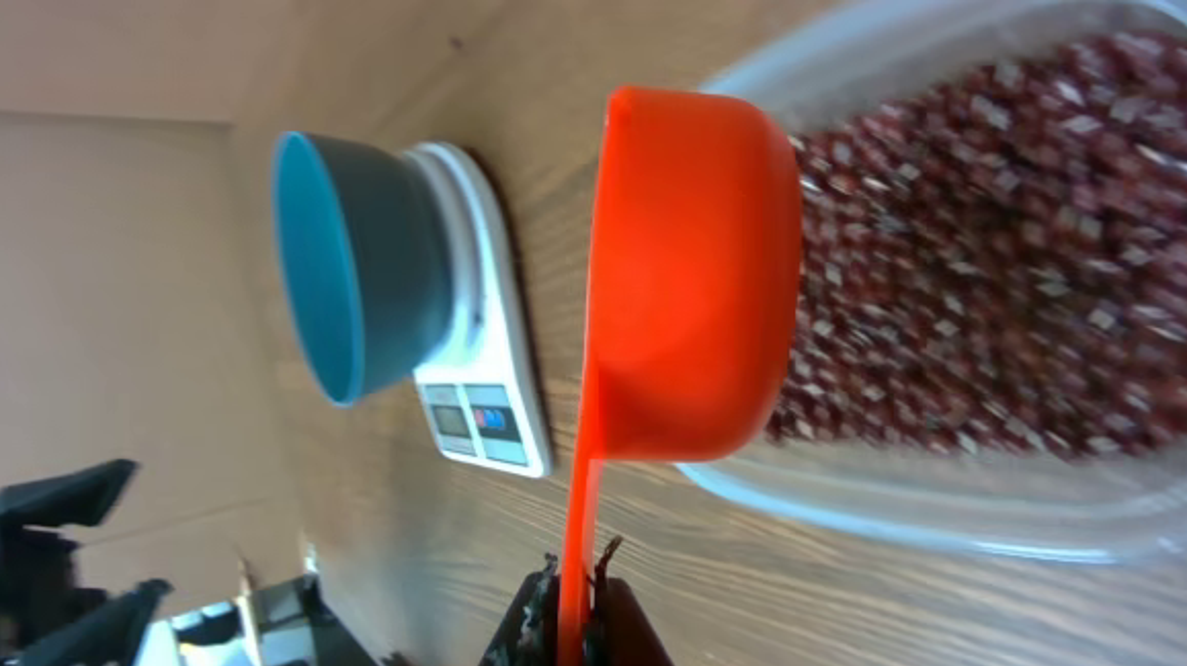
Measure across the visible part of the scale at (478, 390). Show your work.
Real span ~ 21.5 cm
Opposite edges: (429, 144), (493, 468)
Span in the image = sqrt((493 - 429)**2 + (468 - 144)**2) = 330 px
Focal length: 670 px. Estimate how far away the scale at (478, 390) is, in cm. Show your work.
Depth = focal length * real span / span in the image = 670 * 21.5 / 330 = 43.7 cm
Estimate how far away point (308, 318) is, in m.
0.472
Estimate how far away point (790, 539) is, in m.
0.277
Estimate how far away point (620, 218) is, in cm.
9.2
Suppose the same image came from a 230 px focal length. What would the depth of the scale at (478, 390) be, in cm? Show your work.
Depth = focal length * real span / span in the image = 230 * 21.5 / 330 = 15.0 cm
